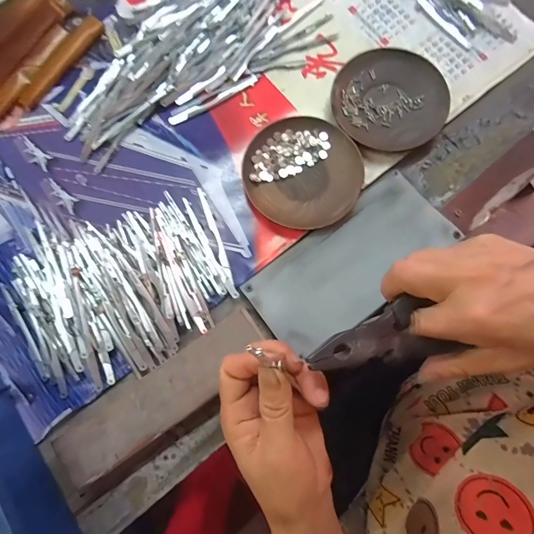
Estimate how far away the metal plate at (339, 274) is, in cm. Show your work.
Edge pixels: (270, 329), (432, 204)
Actual size ≈ 19.5 cm
Size in pixels = √((432 - 270)² + (329 - 204)²) = 205 px
Focal length ≈ 330 px
Distance from the camera = focal length × actual size / size in pixels = 330 × 19.5 / 205 = 31.4 cm
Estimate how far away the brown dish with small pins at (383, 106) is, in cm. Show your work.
Edge pixels: (330, 99), (450, 99)
Actual size ≈ 12.5 cm
Size in pixels = 450 - 330 = 120 px
Distance from the camera = focal length × actual size / size in pixels = 330 × 12.5 / 120 = 34.4 cm
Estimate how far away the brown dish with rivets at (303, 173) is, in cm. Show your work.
Edge pixels: (241, 173), (364, 173)
Actual size ≈ 12.3 cm
Size in pixels = 364 - 241 = 123 px
Distance from the camera = focal length × actual size / size in pixels = 330 × 12.3 / 123 = 33.0 cm
